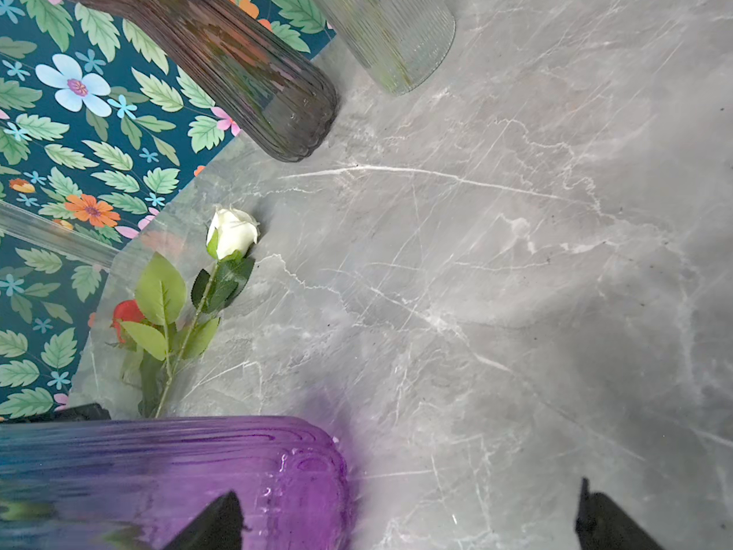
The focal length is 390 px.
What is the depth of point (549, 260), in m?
0.212
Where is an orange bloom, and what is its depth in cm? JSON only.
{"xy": [91, 209], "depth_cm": 75.2}
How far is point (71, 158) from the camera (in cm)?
66.0
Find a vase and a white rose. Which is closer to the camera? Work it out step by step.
Vase: at (257, 77), depth ≈ 36.5 cm
White rose: at (238, 228), depth ≈ 40.6 cm
Depths: 36.5 < 40.6
Closer: vase
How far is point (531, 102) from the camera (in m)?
0.260
